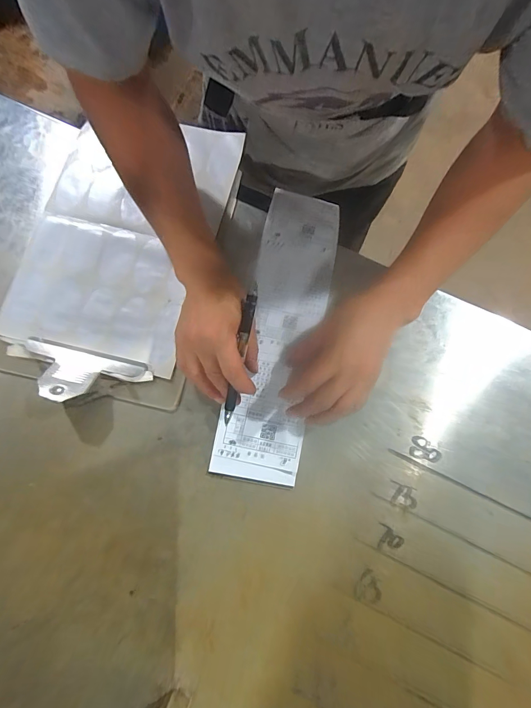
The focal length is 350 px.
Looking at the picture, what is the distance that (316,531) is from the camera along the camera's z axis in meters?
0.367

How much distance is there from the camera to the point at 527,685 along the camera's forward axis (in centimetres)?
33.0

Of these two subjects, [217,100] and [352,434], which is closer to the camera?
[352,434]

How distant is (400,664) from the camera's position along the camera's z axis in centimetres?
33.9

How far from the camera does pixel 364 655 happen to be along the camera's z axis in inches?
13.51

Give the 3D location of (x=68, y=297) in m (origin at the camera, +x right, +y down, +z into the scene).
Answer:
(-0.238, -0.068, 0.428)

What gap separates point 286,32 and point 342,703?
23.07 inches

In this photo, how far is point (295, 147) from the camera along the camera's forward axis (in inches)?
19.85

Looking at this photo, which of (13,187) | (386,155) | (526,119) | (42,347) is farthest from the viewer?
(386,155)

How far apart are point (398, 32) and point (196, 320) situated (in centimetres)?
26.7

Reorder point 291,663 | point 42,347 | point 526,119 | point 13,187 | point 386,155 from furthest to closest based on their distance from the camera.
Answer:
point 386,155
point 13,187
point 42,347
point 291,663
point 526,119

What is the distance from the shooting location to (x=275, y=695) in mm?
340

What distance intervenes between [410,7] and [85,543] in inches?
21.13

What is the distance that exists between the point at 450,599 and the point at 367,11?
1.655 ft

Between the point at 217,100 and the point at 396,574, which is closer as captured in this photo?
the point at 396,574

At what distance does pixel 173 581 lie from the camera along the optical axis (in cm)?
36.1

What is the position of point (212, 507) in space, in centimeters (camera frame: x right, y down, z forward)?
(-5.6, 16.5, 37.3)

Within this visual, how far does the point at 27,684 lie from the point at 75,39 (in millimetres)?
590

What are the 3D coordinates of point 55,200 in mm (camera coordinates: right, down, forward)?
(-265, -194, 448)

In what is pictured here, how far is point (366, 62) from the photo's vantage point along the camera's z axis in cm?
26.9

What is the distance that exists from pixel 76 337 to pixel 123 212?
0.165 m

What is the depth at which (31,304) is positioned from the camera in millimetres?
423

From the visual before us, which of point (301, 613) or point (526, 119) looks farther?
point (301, 613)
